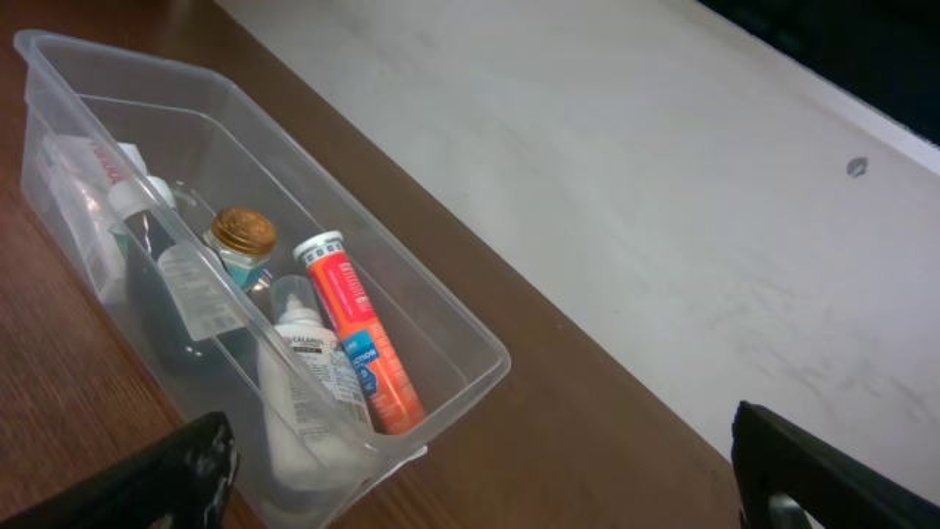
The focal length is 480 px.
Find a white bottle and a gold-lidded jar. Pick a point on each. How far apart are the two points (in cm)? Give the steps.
White bottle: pixel (301, 475), depth ~ 22.8 cm
Gold-lidded jar: pixel (240, 235), depth ~ 31.4 cm
Offset in the image plane ~ 13.9 cm
Depth offset = 31.4 - 22.8 = 8.6 cm
Total distance = sqrt(offset in the image plane**2 + depth offset**2) = sqrt(13.9**2 + 8.6**2) = 16.3 cm
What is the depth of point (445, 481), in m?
0.316
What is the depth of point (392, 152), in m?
0.743
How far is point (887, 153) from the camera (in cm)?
47.8
